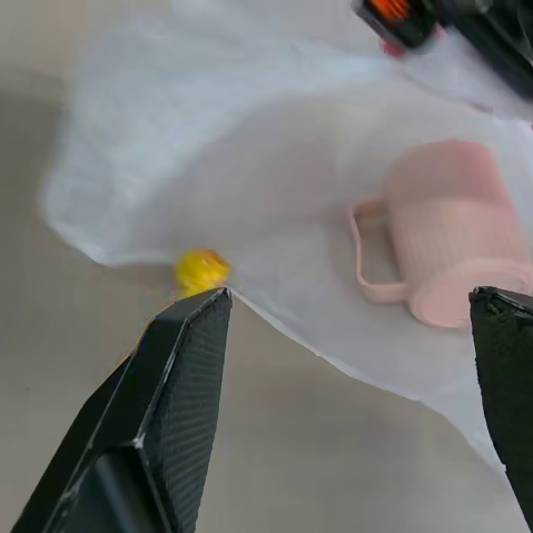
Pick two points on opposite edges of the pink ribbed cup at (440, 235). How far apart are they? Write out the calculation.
Physical span ~ 9.4 cm
Endpoints: (357, 267), (513, 208)
Span in the image = sqrt((513 - 357)**2 + (267 - 208)**2) = 167 px
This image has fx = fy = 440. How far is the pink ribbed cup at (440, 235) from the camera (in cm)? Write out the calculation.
Depth = focal length * physical span / span in the image = 440 * 9.4 / 167 = 24.8 cm
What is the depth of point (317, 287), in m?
0.26
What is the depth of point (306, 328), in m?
0.24
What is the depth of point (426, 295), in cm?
23.7
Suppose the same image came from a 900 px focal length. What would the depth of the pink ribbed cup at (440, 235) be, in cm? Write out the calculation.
Depth = focal length * physical span / span in the image = 900 * 9.4 / 167 = 50.7 cm
